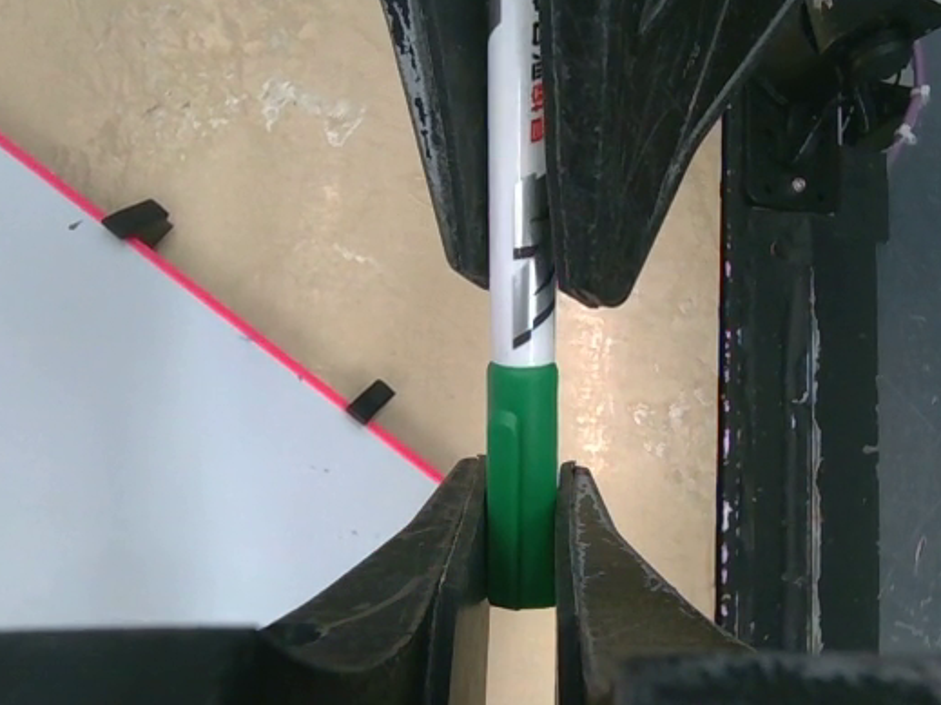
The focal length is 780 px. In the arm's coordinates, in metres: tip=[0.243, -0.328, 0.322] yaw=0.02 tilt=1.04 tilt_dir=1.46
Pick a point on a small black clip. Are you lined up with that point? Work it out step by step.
Small black clip: at (142, 223)
Where the gripper would land if lowered vertically: (426, 490)
Gap right in the image ≈ -0.151 m
Gap up in the image ≈ 0.131 m
Image right, in the arm's axes = (cos(yaw), sin(yaw)) = (cos(0.02), sin(0.02)) = (1.000, 0.020)
Image up, in the arm's axes = (-sin(yaw), cos(yaw)) = (-0.020, 1.000)
Move = gap right × image right + gap up × image up = -0.151 × (1.000, 0.020) + 0.131 × (-0.020, 1.000) = (-0.154, 0.128) m
Target = tip + move = (0.243, -0.328) + (-0.154, 0.128) = (0.089, -0.200) m
Length of the move = √((-0.154)² + 0.128²) = 0.200 m
Lined up (within 0.02 m)? 0.200 ≥ 0.02, so no
